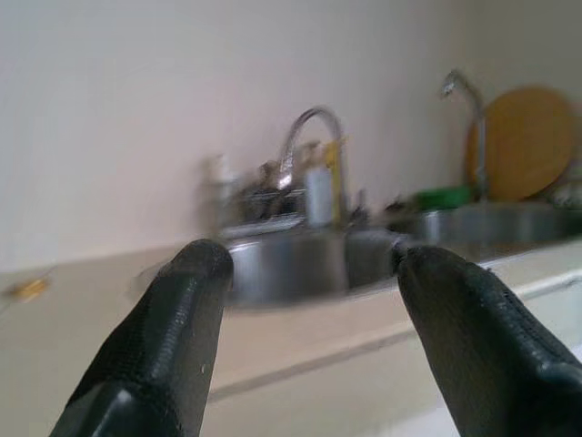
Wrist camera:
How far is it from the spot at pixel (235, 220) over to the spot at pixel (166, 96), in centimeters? 30.3 cm
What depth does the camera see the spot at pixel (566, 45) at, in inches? 33.9 in
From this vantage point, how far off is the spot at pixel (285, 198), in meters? 0.827 m
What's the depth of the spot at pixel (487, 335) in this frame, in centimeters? 6.5 cm
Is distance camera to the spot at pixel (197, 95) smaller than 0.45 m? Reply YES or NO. NO
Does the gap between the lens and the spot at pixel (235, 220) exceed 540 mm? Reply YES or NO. YES
